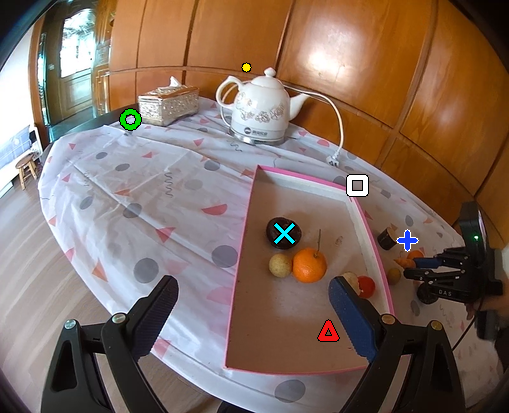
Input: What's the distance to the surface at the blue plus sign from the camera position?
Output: Looking through the camera, the surface at the blue plus sign is about 33.6cm away.
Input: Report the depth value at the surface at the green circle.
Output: The surface at the green circle appears at a camera distance of 50.0cm.
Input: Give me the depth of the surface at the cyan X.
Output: From the look of it, the surface at the cyan X is 23.6cm from the camera.
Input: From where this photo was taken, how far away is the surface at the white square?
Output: The estimated depth of the surface at the white square from the camera is 38.6cm.
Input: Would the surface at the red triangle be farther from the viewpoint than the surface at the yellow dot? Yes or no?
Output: No.
